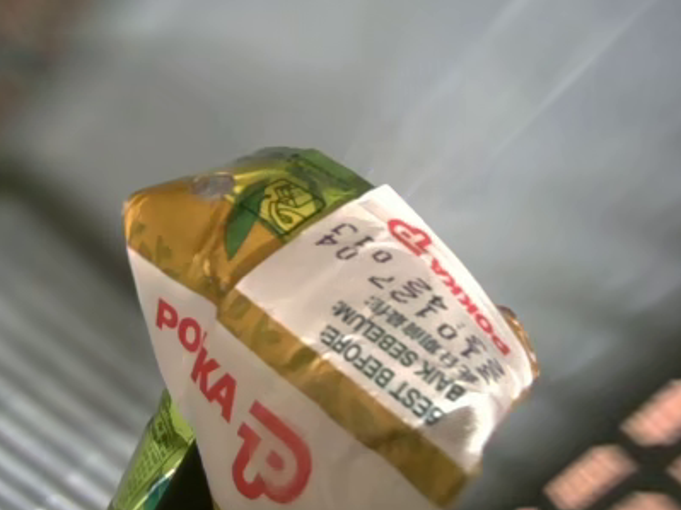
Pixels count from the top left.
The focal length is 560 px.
Query: Give me the depth of pixel (577, 391). (Unit: millimeters) Just the number.
Result: 221
Query: Estimate how far pixel (543, 382) lies from pixel (323, 312) in the physical scene. (Unit: millimeters) Just the number.
Result: 183
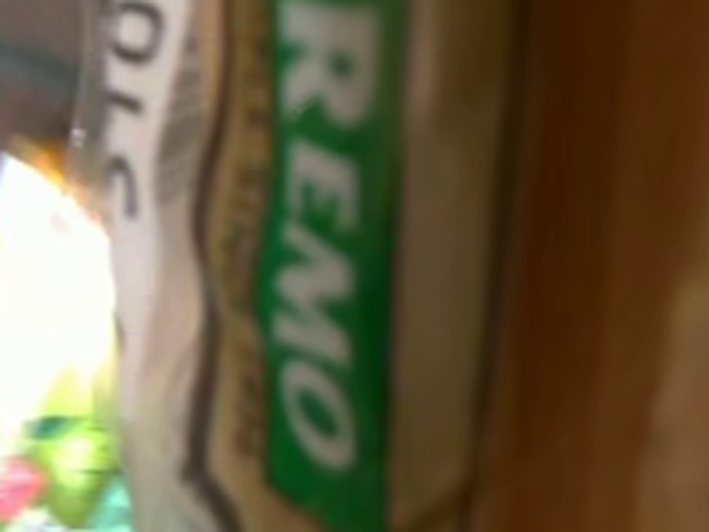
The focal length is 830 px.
Query: Give me the depth of pixel (64, 44). (Unit: millimeters) Just the number.
Result: 209
Query: Estimate how far pixel (34, 396) lies from pixel (64, 77) in the physical scene. (Unit: millimeters) Just the number.
Result: 84
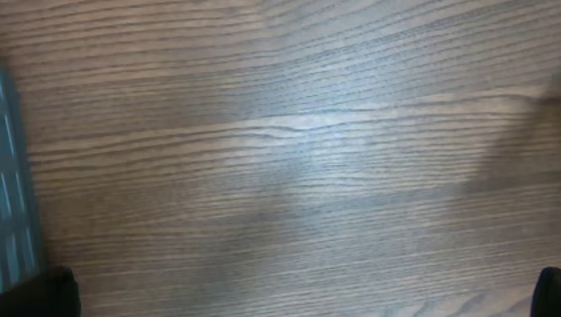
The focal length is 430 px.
Query: Give me the depth of pixel (65, 44). (Unit: millimeters) Just the number.
Result: 322
Query: Estimate how far pixel (375, 79) lies from pixel (519, 240) in the physical scene. (Unit: millimeters) Just the number.
Result: 180
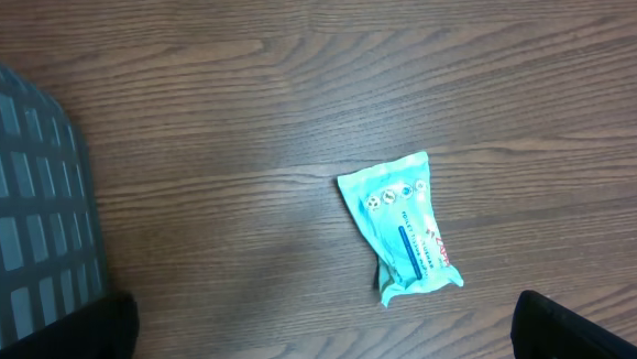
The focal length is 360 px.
Query: Give me the depth of pixel (506, 246). (Unit: millimeters) Just the number.
Result: 357
Query: Estimate how far pixel (33, 358) lies from pixel (130, 204) in the physical scene. (Unit: millimeters) Just the number.
Result: 279
